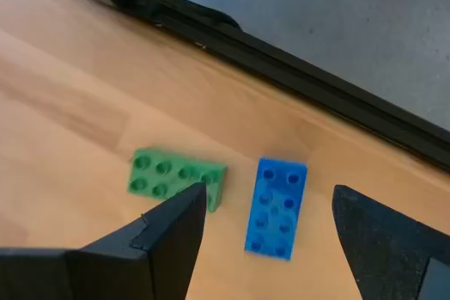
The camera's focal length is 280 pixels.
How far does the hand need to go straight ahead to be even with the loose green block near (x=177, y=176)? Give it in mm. The loose green block near (x=177, y=176): 97 millimeters.
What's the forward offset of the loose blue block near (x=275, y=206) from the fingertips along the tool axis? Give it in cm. 7.6 centimeters.
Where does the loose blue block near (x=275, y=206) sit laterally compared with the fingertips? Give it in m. About 0.011 meters to the right, I think.
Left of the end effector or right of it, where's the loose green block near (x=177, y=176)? Left, that's it.
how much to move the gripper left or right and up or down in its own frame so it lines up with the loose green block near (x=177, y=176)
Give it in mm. Go 63 millimeters to the left and 38 millimeters down.
